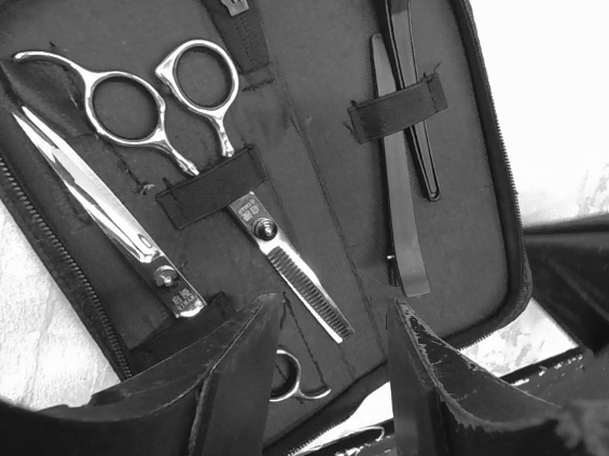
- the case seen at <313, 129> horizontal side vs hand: left
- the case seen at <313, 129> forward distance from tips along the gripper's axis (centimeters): 8.4
